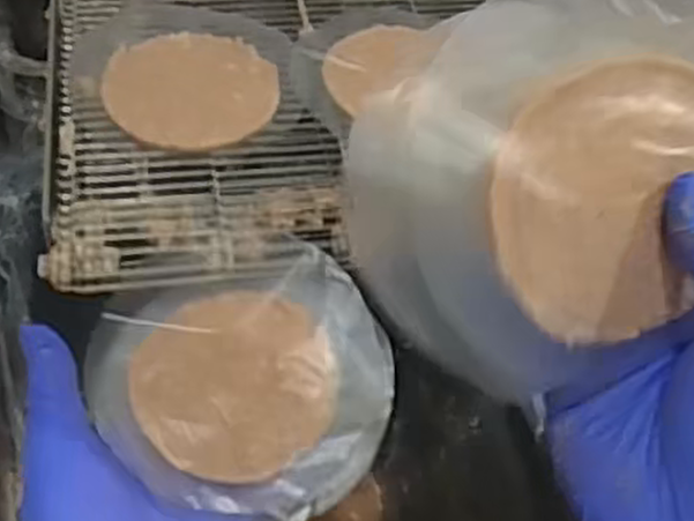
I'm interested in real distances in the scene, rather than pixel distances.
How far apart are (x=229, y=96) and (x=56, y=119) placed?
0.087 metres

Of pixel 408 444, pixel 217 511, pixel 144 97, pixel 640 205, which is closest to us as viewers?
pixel 640 205

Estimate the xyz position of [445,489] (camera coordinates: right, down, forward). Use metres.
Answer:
(0.071, 0.166, 0.670)

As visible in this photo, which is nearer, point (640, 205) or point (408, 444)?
point (640, 205)

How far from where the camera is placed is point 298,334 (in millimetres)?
390

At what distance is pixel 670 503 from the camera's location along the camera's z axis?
10.50 inches

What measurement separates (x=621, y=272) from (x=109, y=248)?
22.2cm

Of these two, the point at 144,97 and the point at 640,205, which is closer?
the point at 640,205

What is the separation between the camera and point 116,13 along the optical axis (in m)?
0.478

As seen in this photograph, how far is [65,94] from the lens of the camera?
0.437m

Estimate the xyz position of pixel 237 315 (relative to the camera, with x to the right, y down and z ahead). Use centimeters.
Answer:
(-4.9, 2.4, 39.5)

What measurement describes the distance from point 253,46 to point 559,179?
25.5 cm

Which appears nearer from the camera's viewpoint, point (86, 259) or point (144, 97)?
point (86, 259)

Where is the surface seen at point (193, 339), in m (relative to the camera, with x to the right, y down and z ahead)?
(-0.068, 0.034, 0.389)

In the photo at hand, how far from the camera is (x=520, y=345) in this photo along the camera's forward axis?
26.5cm

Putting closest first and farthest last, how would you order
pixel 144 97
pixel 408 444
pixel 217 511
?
pixel 217 511
pixel 144 97
pixel 408 444

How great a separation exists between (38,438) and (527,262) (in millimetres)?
191

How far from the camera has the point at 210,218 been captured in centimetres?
40.9

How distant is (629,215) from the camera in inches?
10.43

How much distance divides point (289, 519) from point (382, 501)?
395mm

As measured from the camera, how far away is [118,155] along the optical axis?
416 millimetres

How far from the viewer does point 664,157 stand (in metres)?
0.263

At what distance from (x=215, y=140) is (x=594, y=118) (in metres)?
0.216
